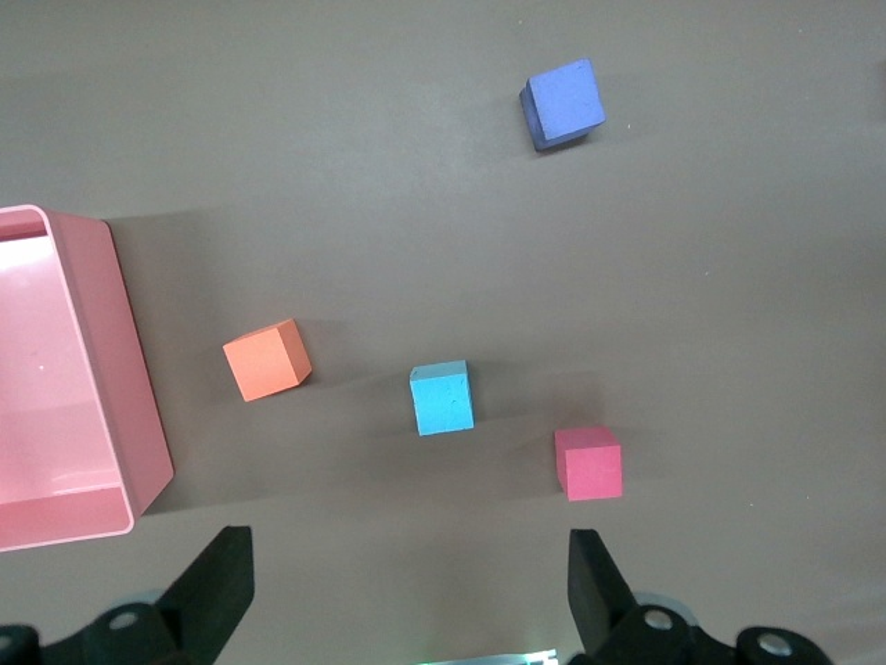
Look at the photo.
[INFO] up/down move to align with the blue block at (561,97) (tool frame): Up by 25.4 cm
[INFO] the blue block at (561,97) horizontal side vs hand: Right
[INFO] left-right and up-down from the gripper's centerline to the orange block at (269,360): Left by 16.9 cm / up by 0.7 cm
[INFO] gripper advance to level with the blue block at (561,97): 35.1 cm
